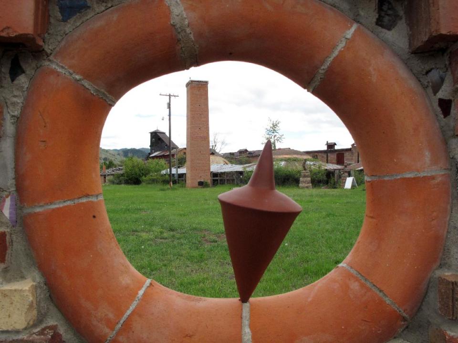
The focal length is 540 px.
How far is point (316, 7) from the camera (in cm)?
113.9
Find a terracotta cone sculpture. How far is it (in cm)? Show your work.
Location: (256, 223)
Edge pixels: (242, 302), (269, 140)
Span in pixels = √((269 - 242)² + (302 - 140)²) = 164 px
Real span ≈ 34.0 cm
Distance from the camera = focal length · real span / span in pixels = 540 · 34.0 / 164 = 112.0 cm
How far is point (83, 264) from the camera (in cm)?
112.2
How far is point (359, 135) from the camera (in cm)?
117.2
